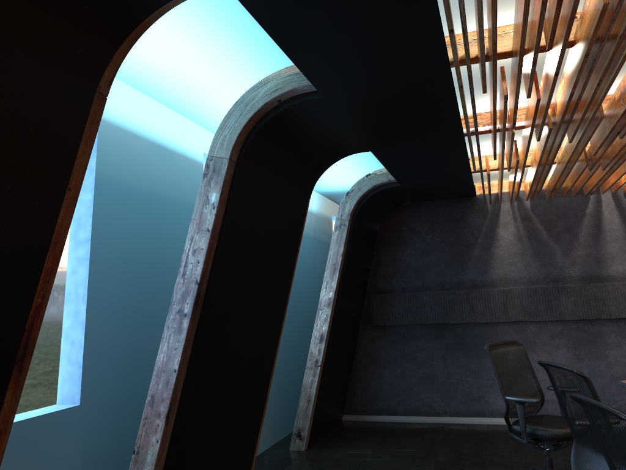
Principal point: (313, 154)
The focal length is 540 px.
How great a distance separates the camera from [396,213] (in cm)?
823

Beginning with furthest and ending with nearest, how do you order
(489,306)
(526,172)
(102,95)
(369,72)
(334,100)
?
1. (526,172)
2. (489,306)
3. (334,100)
4. (369,72)
5. (102,95)

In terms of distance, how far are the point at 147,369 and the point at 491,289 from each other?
4.97 meters

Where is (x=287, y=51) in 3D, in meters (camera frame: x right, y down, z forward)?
(-0.15, -0.58, 3.03)

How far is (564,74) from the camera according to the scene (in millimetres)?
3631

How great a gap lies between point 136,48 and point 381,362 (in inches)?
230

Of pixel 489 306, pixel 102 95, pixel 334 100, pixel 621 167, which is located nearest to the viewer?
pixel 102 95

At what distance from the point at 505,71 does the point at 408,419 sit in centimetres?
521

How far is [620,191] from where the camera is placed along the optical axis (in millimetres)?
7344

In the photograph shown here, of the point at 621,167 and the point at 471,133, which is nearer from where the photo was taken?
the point at 471,133

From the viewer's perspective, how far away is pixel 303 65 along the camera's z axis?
10.5 ft

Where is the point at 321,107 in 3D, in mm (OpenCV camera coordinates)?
(65, -344, 3916)

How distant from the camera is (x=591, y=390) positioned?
10.3 ft

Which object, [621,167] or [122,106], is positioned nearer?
[122,106]

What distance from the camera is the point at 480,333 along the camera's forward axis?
24.5 feet

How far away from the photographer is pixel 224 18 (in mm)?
3670

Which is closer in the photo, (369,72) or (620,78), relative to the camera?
(369,72)

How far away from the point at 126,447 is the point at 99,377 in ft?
2.11

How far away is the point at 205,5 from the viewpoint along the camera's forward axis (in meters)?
3.50

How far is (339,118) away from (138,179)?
6.09 feet

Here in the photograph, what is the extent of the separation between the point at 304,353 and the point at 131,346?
4.20 meters

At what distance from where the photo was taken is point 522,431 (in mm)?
4502

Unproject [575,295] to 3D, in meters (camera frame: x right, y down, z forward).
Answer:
(3.52, 1.89, 7.19)
